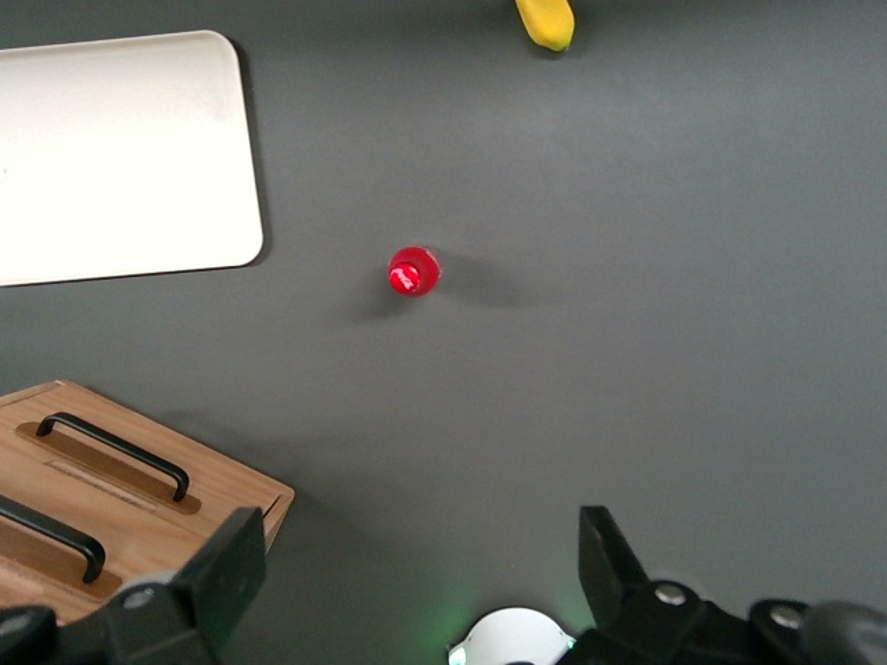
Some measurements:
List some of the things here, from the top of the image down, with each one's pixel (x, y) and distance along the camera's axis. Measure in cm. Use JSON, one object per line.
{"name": "white tray", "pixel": [122, 157], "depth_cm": 64.0}
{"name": "red bottle", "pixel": [413, 272], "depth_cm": 52.2}
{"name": "wooden drawer box", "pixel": [150, 493], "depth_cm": 57.4}

